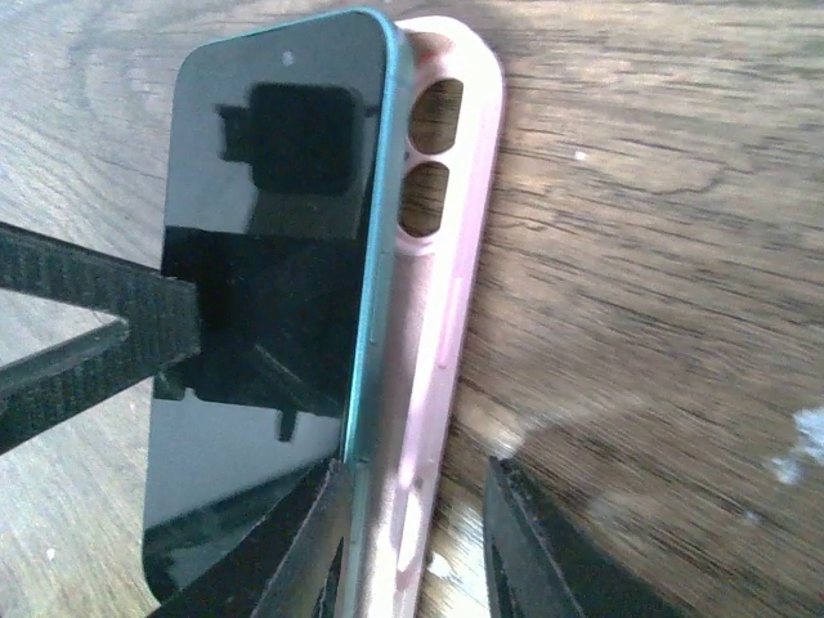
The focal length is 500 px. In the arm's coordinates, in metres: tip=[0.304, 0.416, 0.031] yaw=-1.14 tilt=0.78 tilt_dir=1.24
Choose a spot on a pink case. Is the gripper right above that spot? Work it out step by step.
Pink case: pixel (435, 264)
Going straight down, the gripper lands at: (429, 485)
Gap right in the picture ≈ 0.004 m
Gap up in the picture ≈ 0.043 m
Picture right, in the arm's axes = (cos(yaw), sin(yaw)) = (cos(-1.14), sin(-1.14)) = (0.418, -0.909)
Picture up, in the arm's axes = (-sin(yaw), cos(yaw)) = (0.909, 0.418)
Move = gap right * picture right + gap up * picture up = 0.004 * (0.418, -0.909) + 0.043 * (0.909, 0.418) = (0.041, 0.014) m
New position = tip + move = (0.304, 0.416) + (0.041, 0.014) = (0.345, 0.430) m
Distance to move = sqrt(0.041^2 + 0.014^2) = 0.043 m
Lined up (within 0.02 m)? 0.043 >= 0.02, so no
